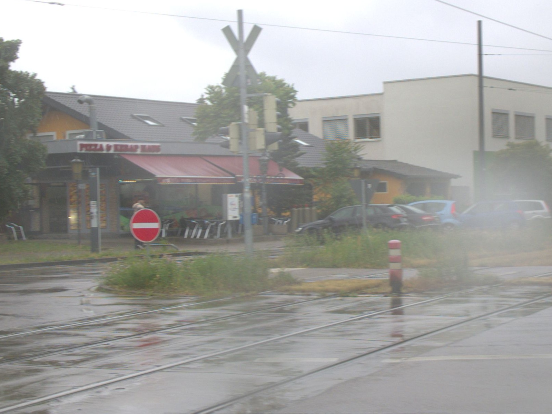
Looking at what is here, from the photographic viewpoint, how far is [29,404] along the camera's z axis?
9016mm

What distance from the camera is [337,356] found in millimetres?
11150

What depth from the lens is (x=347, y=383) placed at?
9572 mm

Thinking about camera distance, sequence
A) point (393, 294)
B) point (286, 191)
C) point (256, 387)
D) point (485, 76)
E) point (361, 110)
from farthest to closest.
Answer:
point (361, 110)
point (485, 76)
point (286, 191)
point (393, 294)
point (256, 387)

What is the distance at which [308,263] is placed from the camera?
83.8 ft

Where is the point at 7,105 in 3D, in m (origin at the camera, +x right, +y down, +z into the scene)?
(-8.64, -3.26, 37.92)

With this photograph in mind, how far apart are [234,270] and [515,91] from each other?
62.0 m

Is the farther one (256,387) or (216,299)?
(216,299)

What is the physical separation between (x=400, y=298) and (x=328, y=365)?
22.9 ft

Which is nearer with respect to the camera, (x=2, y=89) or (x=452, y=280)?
(x=452, y=280)

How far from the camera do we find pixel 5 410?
8592 millimetres

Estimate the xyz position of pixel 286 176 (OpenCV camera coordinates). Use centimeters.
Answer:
(46, -133, 5174)

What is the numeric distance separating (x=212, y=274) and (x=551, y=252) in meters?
12.9

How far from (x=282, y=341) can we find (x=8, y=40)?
29.2m

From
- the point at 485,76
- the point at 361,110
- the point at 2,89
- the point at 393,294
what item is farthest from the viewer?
the point at 361,110

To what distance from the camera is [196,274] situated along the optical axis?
2008 centimetres

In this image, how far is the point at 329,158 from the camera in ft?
181

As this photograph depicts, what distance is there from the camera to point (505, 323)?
44.6 ft

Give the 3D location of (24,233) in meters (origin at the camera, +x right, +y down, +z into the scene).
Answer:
(-9.62, 1.01, 45.04)

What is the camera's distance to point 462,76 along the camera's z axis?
75511 millimetres

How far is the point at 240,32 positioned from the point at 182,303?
580 centimetres

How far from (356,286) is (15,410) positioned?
36.6 feet

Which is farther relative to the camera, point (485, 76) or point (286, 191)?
point (485, 76)
